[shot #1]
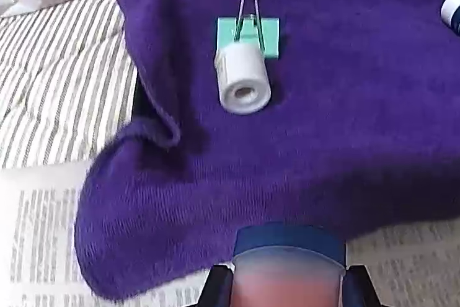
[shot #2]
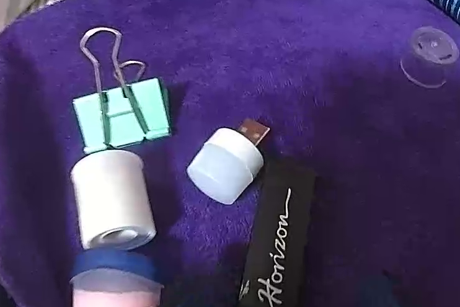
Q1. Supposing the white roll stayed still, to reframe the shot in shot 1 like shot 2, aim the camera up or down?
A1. Up

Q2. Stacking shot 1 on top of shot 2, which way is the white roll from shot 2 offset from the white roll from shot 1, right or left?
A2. Left

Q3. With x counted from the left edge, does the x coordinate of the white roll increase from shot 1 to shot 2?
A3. No

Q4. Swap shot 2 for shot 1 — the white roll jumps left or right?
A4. Right

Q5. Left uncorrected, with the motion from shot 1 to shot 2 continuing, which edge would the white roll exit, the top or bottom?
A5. Bottom

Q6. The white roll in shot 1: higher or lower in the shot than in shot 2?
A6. Higher

